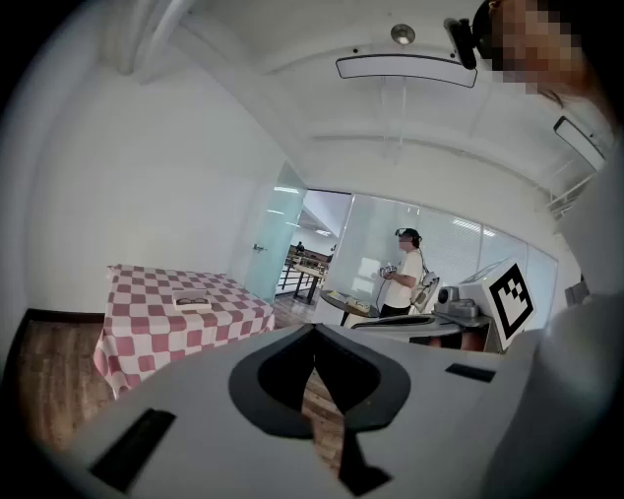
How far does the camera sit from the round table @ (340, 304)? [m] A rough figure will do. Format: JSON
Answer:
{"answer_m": 1.6}
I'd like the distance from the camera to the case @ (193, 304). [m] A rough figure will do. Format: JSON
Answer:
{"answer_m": 0.5}
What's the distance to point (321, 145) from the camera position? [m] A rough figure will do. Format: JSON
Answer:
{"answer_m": 2.7}
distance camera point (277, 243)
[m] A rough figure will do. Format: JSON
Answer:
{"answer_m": 2.5}
